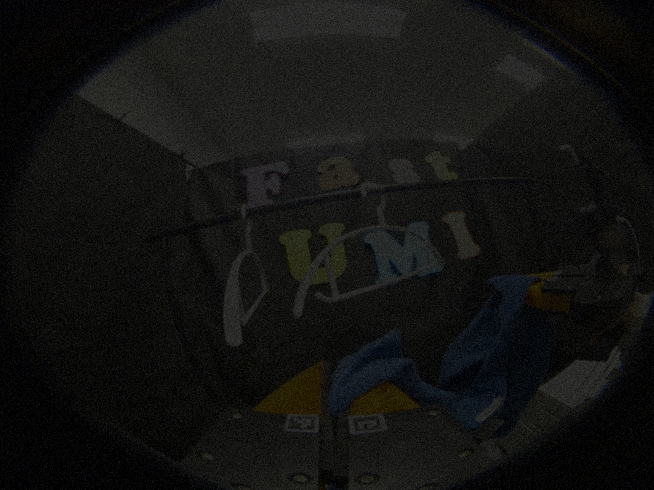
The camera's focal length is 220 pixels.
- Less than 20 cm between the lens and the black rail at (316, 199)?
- No.
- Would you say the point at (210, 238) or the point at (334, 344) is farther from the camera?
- The more distant is the point at (210, 238).
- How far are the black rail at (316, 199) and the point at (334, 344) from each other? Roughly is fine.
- I'd say 88 cm.
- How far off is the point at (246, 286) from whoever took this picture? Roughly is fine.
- It's 110 cm away.
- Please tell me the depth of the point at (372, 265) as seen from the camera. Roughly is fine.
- Maybe 115 cm.
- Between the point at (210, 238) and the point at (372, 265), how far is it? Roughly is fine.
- It comes to 95 cm.
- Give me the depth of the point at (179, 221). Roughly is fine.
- The point at (179, 221) sits about 116 cm away.
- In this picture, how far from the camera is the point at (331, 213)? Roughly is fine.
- I'd estimate 121 cm.
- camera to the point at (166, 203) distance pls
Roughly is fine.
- It's roughly 105 cm from the lens.
